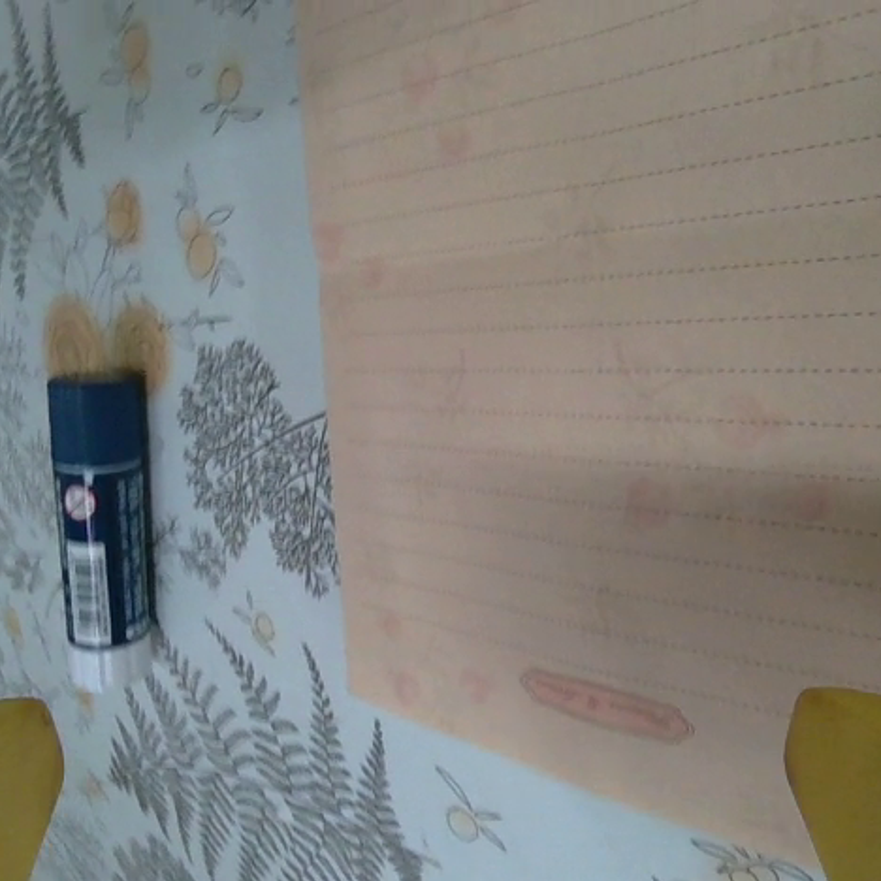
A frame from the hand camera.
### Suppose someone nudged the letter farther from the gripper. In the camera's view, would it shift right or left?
right

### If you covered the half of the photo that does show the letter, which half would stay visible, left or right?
left

